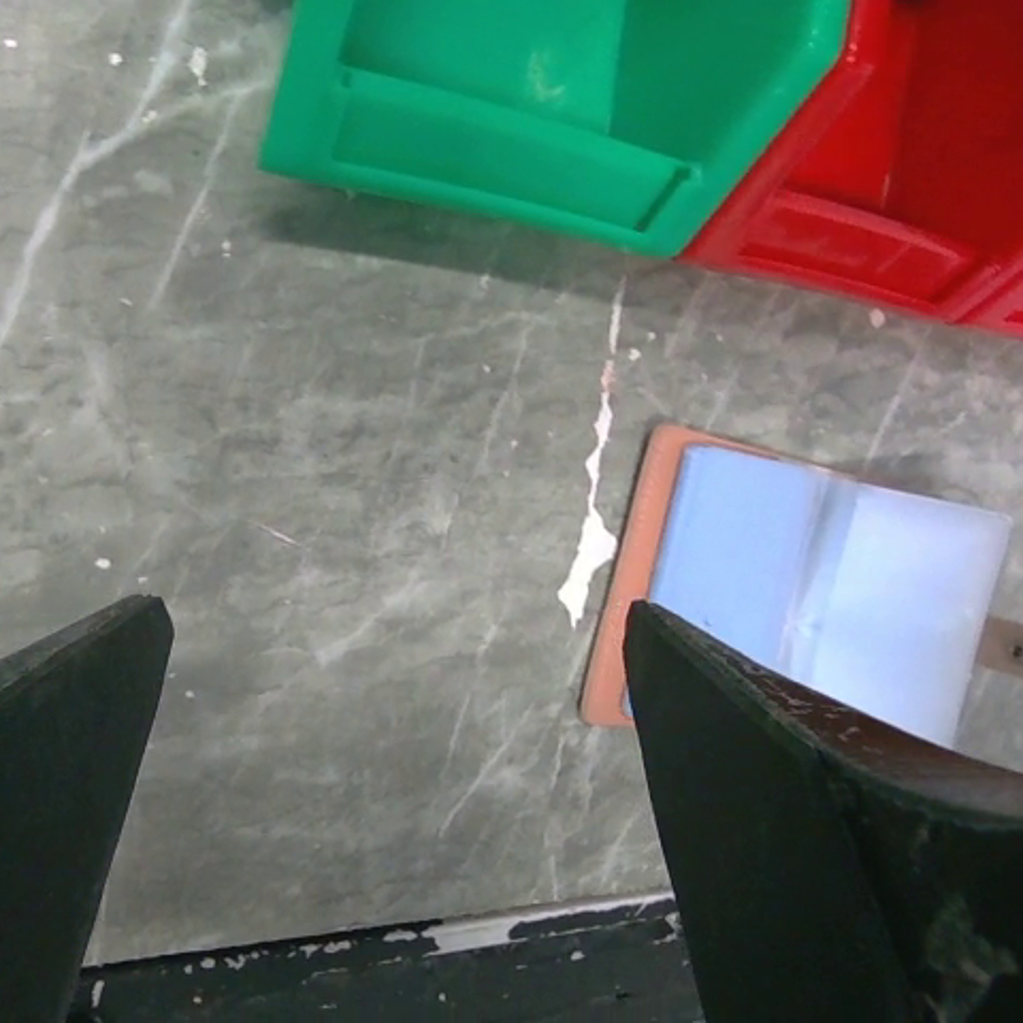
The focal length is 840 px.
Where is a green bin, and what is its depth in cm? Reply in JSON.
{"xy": [397, 116], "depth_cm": 18.7}
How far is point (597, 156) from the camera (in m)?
0.206
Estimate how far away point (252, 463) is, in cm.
23.1
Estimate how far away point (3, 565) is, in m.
0.211
